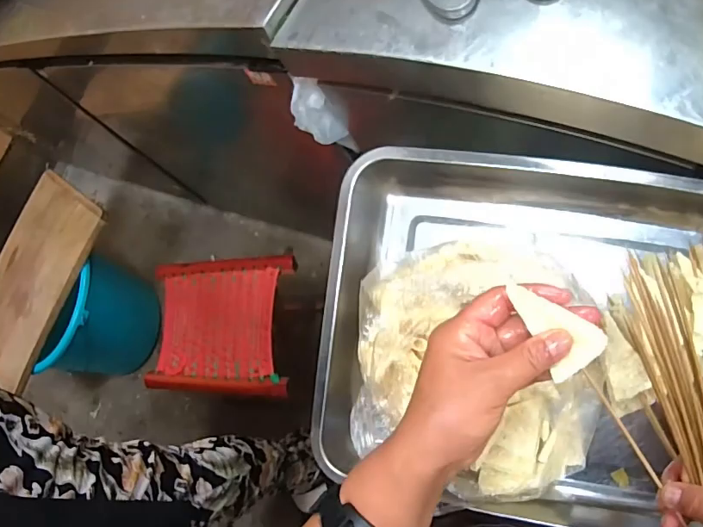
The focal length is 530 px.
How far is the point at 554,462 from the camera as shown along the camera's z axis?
0.38 m

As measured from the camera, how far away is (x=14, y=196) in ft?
5.18

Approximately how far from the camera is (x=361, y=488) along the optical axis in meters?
0.30

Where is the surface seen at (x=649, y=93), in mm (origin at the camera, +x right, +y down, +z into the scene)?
(190, -115, 295)

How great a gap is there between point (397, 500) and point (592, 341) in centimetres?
14.8

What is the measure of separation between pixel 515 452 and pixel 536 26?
13.11 inches

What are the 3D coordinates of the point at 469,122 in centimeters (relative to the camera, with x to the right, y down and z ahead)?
(12.3, -15.2, 54.2)

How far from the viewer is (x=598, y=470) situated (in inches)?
15.37

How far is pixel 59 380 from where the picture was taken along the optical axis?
5.044 feet

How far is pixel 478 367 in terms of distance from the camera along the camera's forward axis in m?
0.28

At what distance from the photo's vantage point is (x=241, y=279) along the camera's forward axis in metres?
0.95

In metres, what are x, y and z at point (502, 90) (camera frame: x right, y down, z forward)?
(0.151, -0.181, 0.511)

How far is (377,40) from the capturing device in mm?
383

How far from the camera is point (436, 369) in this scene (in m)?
0.30
